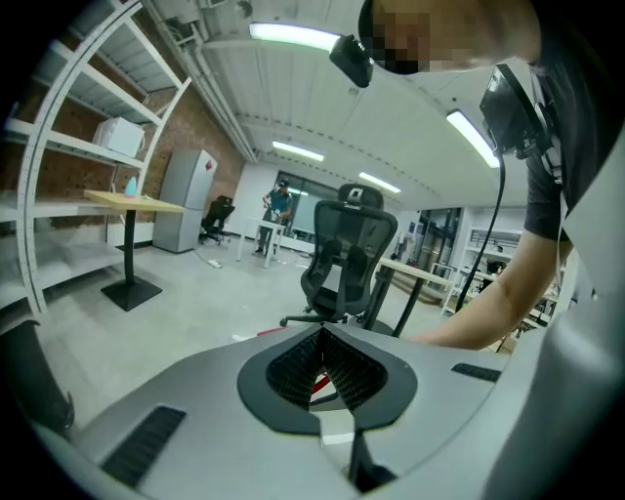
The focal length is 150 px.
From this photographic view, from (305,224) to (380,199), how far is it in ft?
14.27

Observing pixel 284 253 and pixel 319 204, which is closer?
pixel 319 204

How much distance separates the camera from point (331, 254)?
3.134ft

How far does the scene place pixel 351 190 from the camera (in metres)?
0.81

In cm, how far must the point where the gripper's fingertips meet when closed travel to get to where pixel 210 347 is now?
103.9

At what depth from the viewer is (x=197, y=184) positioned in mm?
1711

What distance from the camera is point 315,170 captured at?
4758mm

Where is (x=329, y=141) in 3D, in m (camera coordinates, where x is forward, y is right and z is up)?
(2.821, 0.278, 2.385)

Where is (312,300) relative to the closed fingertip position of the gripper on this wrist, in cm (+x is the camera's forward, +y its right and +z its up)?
(81.3, -3.9, -27.4)

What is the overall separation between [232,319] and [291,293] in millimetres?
862

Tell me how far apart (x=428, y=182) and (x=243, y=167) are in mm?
5392

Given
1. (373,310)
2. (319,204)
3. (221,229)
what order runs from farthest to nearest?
(221,229)
(373,310)
(319,204)

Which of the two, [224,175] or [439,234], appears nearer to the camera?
[224,175]

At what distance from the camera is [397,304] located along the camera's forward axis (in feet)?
7.91

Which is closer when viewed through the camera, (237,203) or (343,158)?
(343,158)

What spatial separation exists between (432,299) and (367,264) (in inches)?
131.79

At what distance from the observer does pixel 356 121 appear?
206.0 centimetres

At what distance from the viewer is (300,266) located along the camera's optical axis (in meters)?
3.25

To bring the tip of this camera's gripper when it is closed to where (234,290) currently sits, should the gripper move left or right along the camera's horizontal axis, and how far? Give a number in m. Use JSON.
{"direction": "left", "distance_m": 0.888}

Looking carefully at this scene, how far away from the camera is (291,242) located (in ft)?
16.47

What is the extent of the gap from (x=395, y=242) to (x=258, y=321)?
5604 mm

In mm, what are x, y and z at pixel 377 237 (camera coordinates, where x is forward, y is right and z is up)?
(802, 343, 67)

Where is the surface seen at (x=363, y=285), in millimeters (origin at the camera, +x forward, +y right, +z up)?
(887, 292, -226)

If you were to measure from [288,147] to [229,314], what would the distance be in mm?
3420

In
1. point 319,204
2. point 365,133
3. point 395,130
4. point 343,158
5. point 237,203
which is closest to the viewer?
point 319,204

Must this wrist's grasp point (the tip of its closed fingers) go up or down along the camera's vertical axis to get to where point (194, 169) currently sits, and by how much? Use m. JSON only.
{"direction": "up", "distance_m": 1.154}

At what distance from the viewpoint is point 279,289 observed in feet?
5.95
